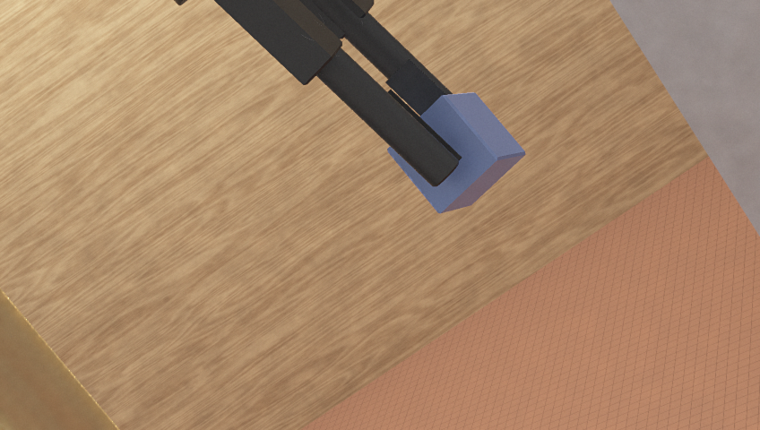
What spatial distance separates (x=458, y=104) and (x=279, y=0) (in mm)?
93

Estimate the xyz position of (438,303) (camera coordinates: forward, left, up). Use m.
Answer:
(3.796, -0.135, -0.202)

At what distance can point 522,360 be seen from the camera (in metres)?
3.482

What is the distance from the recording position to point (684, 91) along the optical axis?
7.376 feet

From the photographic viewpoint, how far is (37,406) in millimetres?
1196

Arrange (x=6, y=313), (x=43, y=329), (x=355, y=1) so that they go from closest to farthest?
(x=355, y=1)
(x=6, y=313)
(x=43, y=329)

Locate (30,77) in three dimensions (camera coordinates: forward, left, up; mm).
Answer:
(3527, 744, 293)

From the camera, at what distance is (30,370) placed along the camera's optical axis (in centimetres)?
118.8

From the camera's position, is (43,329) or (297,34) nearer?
(297,34)

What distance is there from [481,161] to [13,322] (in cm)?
57.9

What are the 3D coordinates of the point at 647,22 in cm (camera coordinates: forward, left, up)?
(220.9, -35.7, 25.7)

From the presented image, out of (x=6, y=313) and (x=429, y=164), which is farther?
(x=6, y=313)

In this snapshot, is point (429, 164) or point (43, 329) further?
point (43, 329)

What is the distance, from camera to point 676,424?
9.628 feet

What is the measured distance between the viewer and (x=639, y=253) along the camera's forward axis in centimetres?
356.5

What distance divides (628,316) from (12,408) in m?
2.303

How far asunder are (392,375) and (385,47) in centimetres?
309.0

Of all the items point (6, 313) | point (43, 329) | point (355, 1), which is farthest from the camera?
point (43, 329)

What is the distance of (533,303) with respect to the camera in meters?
3.672

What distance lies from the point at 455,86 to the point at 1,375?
8.297 ft

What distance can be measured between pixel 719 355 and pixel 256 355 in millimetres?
1177

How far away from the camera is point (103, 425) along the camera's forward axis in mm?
1238

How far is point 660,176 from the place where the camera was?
12.325 feet
